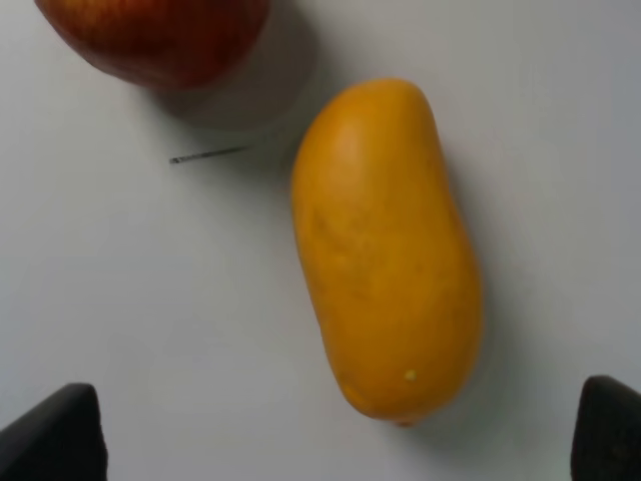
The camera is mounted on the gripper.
the mango estimated length (millimeters) = 118
the mango real width (millimeters) = 60
3D distance between the mango at (x=386, y=252) and the apple at (x=155, y=38) (millimeters) = 100
the apple depth from viewpoint (millimeters) = 193
